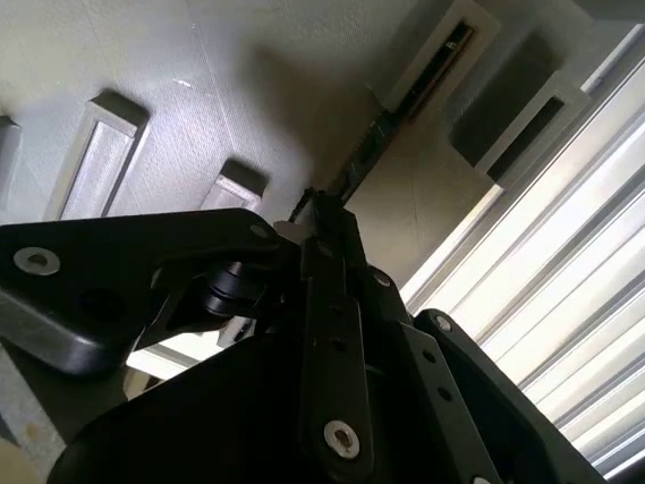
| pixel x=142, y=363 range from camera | 22 centimeters. |
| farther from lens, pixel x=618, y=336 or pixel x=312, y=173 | Pixel x=618, y=336. |
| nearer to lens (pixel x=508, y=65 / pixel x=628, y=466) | Pixel x=508, y=65. |
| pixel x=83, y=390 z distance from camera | 7 centimeters. |
